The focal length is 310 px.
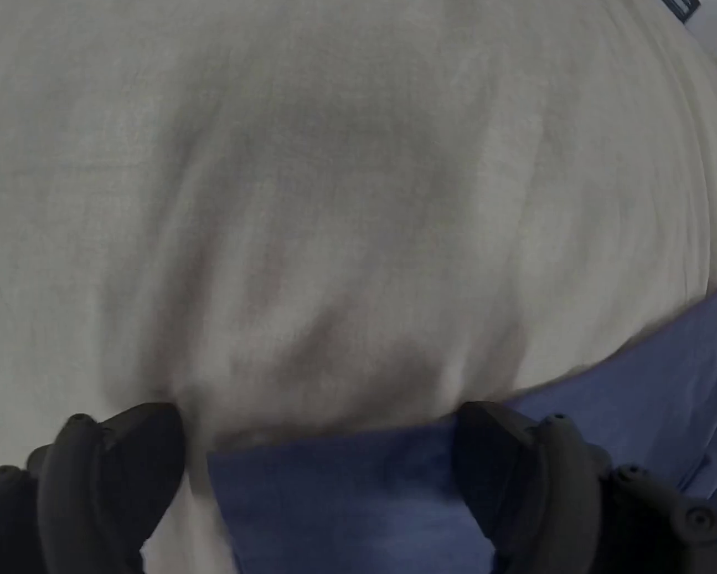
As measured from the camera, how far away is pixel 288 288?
0.087m

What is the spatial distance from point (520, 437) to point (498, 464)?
0.011 meters

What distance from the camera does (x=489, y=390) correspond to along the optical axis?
9.7 centimetres

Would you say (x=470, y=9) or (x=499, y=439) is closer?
(x=499, y=439)

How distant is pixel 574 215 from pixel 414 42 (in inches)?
3.68

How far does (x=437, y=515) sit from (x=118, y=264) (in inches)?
5.32

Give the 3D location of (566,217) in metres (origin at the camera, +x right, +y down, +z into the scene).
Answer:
(0.083, -0.026, 0.106)

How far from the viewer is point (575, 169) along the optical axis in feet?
0.359

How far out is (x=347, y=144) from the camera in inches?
3.63

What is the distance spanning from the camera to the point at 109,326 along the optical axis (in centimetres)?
7.7

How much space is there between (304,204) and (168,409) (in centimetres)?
7.5

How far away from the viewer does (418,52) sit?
0.329 ft

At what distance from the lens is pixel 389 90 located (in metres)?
0.096

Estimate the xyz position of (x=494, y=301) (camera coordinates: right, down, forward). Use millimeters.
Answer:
(45, 5, 98)

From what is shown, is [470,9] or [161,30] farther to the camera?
[470,9]

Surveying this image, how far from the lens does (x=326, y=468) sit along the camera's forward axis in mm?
85

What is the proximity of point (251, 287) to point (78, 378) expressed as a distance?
70 millimetres

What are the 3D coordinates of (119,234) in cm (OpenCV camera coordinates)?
(-7.4, -1.6, 7.9)

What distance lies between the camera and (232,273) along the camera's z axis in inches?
3.32

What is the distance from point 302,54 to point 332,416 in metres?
0.123
